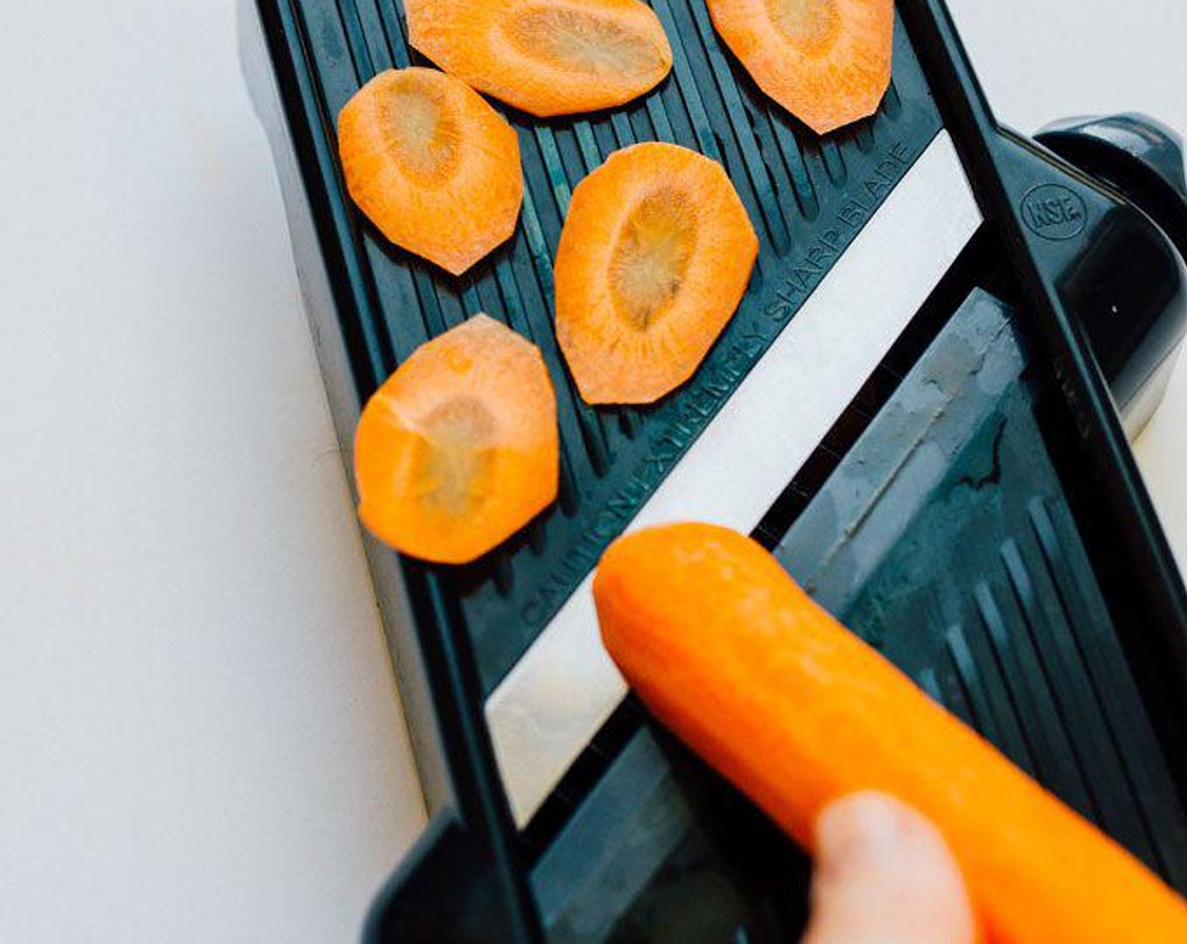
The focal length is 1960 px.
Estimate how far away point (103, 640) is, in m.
0.32
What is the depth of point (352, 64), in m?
0.29
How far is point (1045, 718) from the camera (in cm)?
26.8
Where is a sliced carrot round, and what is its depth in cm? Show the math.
Position in the image: (648, 272)
Edges: (610, 403), (684, 148)
Span in pixels = sqrt((684 - 610)^2 + (403 - 148)^2) = 266 px
True span ≈ 3.8 cm
Depth = focal length * true span / span in pixels = 1960 * 3.8 / 266 = 28.0 cm
